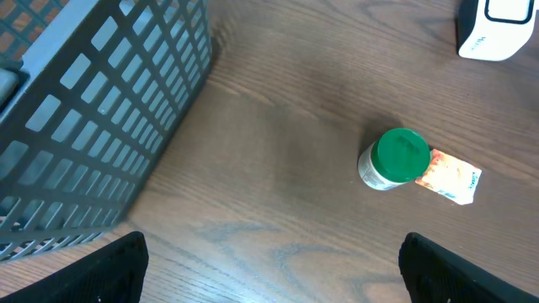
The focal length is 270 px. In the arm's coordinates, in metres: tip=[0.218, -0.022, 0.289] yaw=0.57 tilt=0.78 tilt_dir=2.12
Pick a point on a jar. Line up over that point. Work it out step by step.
Jar: pixel (393, 161)
Going straight down, the gripper lands at: (263, 244)
Error right in the picture ≈ 0.154 m
Error up in the picture ≈ 0.098 m
Picture right, in the arm's axes = (cos(yaw), sin(yaw)) = (cos(0.57), sin(0.57)) = (0.842, 0.540)
Picture up, in the arm's axes = (-sin(yaw), cos(yaw)) = (-0.540, 0.842)
Move = error right × picture right + error up × picture up = 0.154 × (0.842, 0.540) + 0.098 × (-0.540, 0.842) = (0.077, 0.166) m
New position = tip + move = (0.218, -0.022) + (0.077, 0.166) = (0.295, 0.144) m
Distance to move = √(0.077² + 0.166²) = 0.183 m
Lined up already (within 0.02 m)? 0.183 ≥ 0.02, so no
